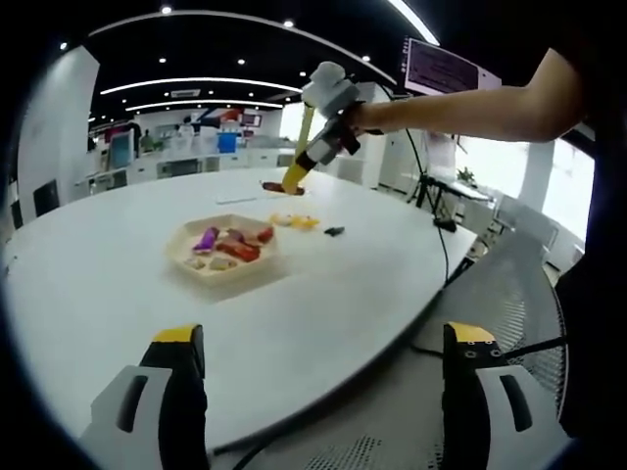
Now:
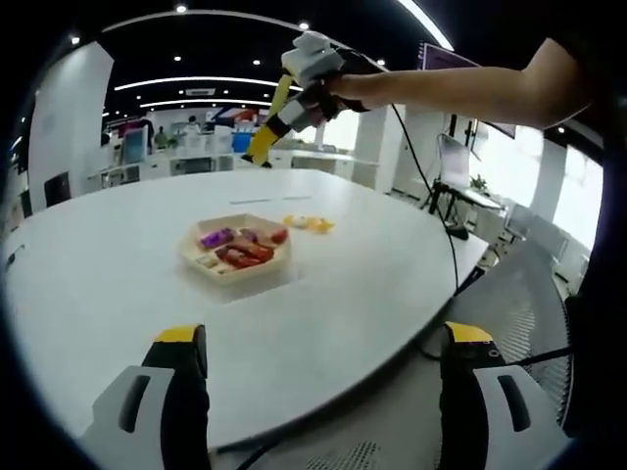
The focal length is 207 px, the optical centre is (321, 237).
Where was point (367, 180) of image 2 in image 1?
[354, 176]
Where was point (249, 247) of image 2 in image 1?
[235, 246]
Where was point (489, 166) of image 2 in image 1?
[476, 159]
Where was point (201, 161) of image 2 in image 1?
[187, 162]
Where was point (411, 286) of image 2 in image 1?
[400, 279]
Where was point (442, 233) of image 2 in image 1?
[431, 226]
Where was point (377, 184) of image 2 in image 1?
[364, 180]
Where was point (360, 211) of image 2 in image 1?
[346, 206]
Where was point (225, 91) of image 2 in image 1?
[210, 92]
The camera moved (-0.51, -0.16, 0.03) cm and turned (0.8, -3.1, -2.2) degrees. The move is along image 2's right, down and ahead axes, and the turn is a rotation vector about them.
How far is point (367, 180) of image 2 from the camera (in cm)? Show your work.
In image 1: (354, 176)
Lens distortion: small
Without the rotation = (354, 176) rotated by (-0.8, 3.1, 2.2) degrees = (368, 180)
Shift in x = 368 − 367 = 1 px, too small to triangulate
Depth by eye ≈ 408.2 cm
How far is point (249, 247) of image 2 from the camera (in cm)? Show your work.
In image 1: (235, 246)
Lens distortion: small
Without the rotation = (235, 246) rotated by (-0.8, 3.1, 2.2) degrees = (247, 246)
Shift in x = 247 − 249 = -2 px, too small to triangulate
Depth by eye ≈ 33.9 cm
